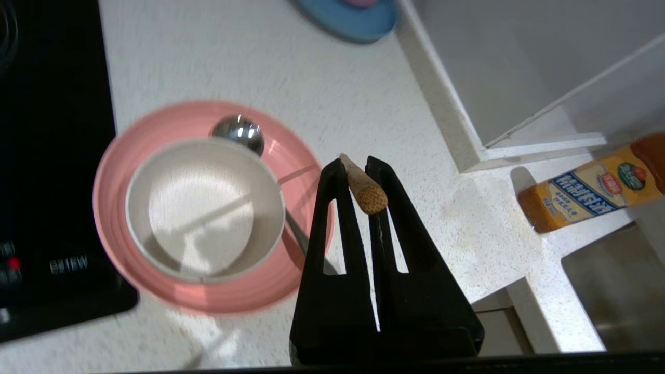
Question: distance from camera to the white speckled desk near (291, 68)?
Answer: 42.7 centimeters.

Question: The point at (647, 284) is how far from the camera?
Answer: 74.0 centimeters.

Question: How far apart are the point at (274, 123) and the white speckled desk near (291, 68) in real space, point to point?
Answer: 11.7 centimeters.

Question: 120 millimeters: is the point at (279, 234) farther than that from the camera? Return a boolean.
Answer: True

